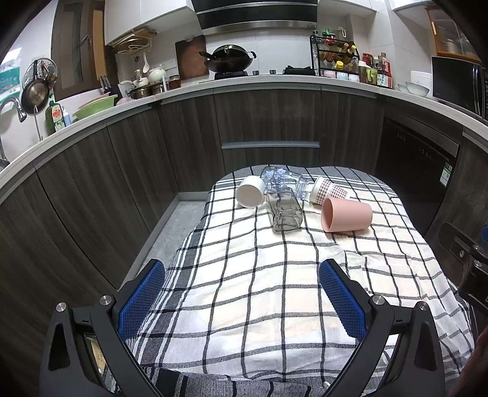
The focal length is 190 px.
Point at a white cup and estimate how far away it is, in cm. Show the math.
Pixel: (249, 193)
Opposite edges: (249, 208), (251, 175)
Size in the image = sqrt((251 - 249)^2 + (208 - 175)^2) = 33 px
Real size: about 8.0 cm
Distance = focal length * real size / size in the image = 190 * 8.0 / 33 = 46.1 cm
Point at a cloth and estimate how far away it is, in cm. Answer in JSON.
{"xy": [241, 307], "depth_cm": 26.5}
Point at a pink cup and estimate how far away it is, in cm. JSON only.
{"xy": [341, 215], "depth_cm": 33.5}
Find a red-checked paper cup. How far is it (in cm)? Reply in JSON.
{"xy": [322, 189], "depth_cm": 41.6}
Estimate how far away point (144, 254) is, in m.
0.935
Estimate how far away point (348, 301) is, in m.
0.069
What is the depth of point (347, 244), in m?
0.341
